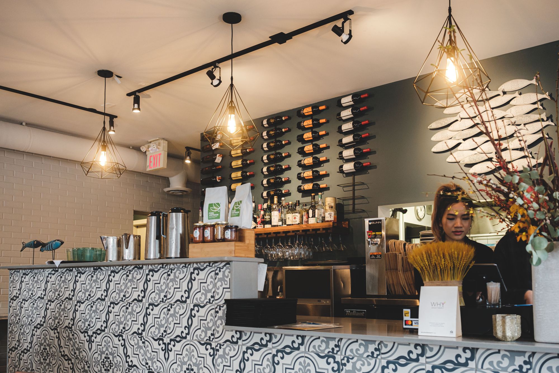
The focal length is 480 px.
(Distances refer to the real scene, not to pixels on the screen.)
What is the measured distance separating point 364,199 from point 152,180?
4229 mm

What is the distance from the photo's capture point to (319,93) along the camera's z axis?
528cm

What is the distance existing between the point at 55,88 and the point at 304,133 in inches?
109

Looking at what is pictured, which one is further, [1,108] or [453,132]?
[1,108]

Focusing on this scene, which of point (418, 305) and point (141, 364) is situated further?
point (141, 364)

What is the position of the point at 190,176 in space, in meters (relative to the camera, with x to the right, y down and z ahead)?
(-1.51, -0.16, 8.16)

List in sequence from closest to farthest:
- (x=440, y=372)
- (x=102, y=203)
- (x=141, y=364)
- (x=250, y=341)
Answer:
1. (x=440, y=372)
2. (x=250, y=341)
3. (x=141, y=364)
4. (x=102, y=203)

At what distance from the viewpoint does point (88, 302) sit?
310 cm

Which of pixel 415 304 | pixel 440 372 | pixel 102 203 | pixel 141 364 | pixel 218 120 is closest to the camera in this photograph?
pixel 440 372

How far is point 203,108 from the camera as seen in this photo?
5715 millimetres

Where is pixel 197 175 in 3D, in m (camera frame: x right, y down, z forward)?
(-1.42, -0.20, 8.31)

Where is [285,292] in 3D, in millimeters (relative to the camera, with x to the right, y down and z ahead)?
(67, 1128, 5098)

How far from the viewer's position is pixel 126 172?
24.9 ft

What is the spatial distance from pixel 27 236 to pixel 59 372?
371cm

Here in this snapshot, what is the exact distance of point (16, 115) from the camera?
5949mm

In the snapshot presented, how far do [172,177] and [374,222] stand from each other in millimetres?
4149

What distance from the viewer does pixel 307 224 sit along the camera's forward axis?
16.7 ft

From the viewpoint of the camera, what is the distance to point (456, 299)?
5.49 ft

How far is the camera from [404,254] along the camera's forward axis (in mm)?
4504

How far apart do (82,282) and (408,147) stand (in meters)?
3.19

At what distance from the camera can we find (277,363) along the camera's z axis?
2148mm

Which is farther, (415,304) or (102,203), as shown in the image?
(102,203)

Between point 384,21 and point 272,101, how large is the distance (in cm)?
199
